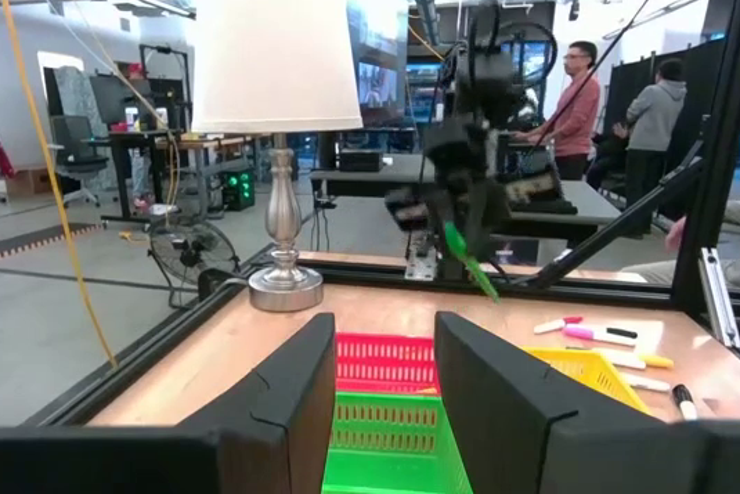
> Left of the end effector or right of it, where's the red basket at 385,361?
right
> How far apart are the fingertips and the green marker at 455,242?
roughly 38.4 cm
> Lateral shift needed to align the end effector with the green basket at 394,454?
right by 4.1 cm
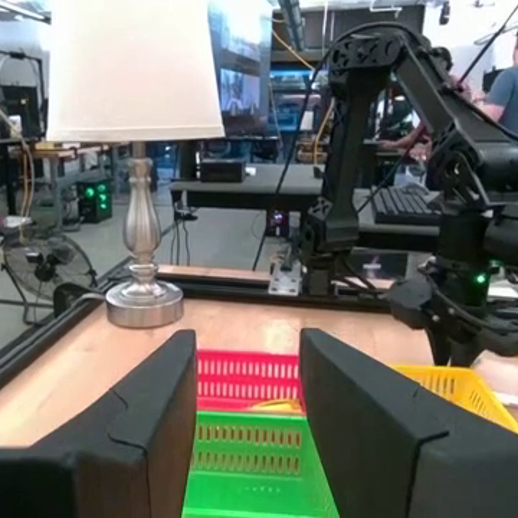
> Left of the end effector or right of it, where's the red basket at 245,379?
right
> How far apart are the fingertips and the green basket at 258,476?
roughly 34.8 cm
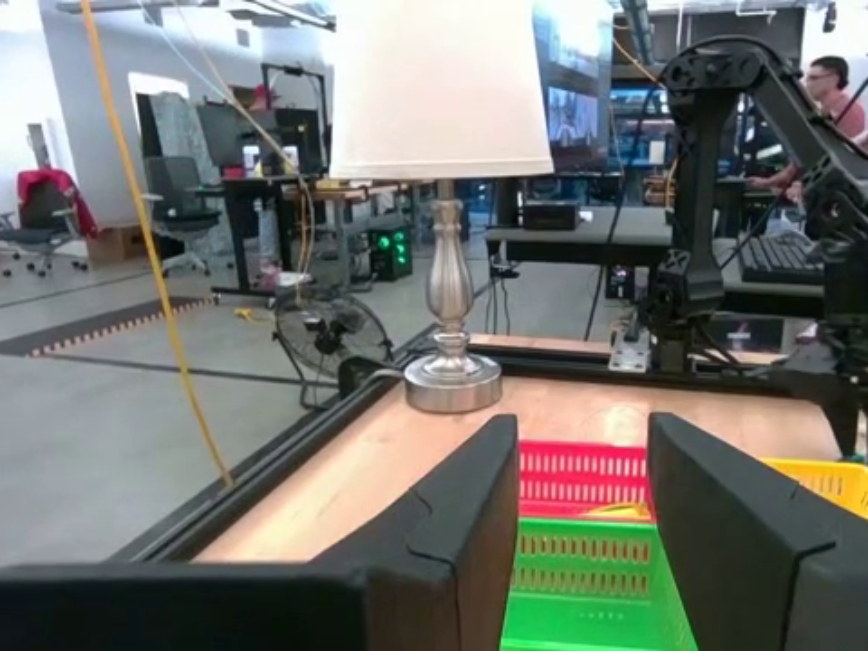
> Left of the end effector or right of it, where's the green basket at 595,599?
right
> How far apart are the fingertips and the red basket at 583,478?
roughly 44.3 cm
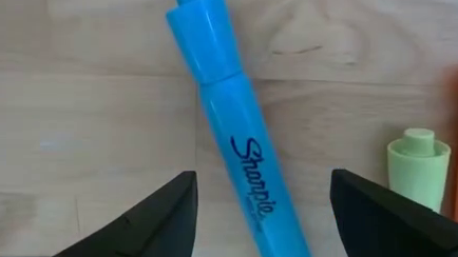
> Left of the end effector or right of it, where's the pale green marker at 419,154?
right
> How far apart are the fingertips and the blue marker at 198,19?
roughly 5.4 cm
